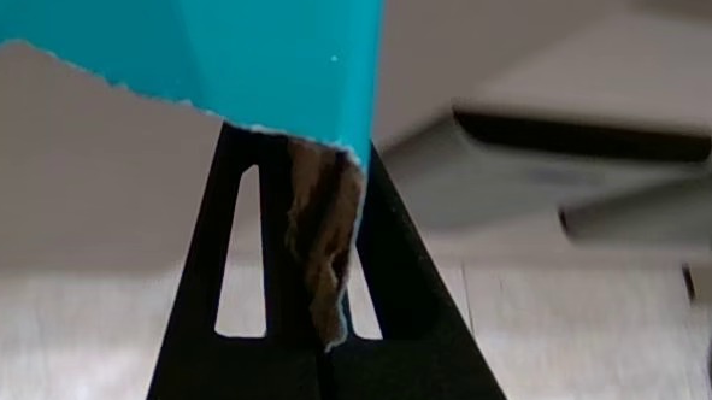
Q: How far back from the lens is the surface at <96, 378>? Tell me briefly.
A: 69.9 cm or so.
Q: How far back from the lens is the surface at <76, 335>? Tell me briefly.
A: 69.7 cm or so.
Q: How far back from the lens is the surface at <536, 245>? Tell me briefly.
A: 97.4 cm or so.
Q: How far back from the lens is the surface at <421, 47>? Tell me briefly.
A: 29.8 cm or so.
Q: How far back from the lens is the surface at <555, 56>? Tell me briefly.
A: 45.6 cm or so.
